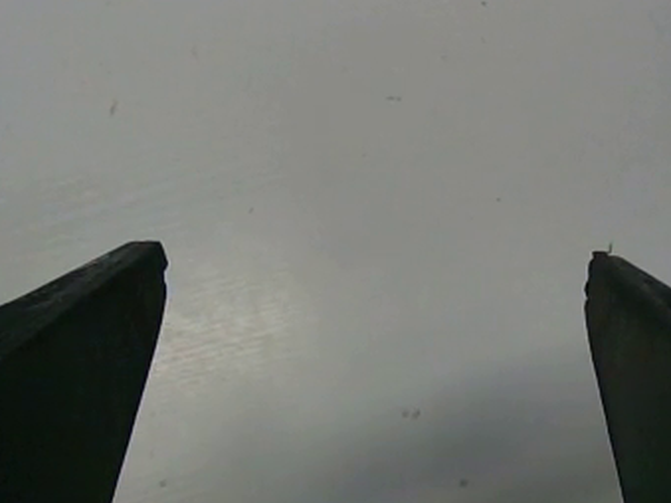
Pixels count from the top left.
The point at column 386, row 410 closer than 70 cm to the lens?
yes
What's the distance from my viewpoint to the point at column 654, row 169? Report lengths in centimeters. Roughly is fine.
40 cm
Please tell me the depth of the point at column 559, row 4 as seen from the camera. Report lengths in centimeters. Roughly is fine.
42 cm
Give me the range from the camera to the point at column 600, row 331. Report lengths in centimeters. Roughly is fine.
13 cm
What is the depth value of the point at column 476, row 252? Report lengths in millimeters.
393 mm
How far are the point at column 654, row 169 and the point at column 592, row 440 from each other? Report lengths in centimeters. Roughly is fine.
15 cm
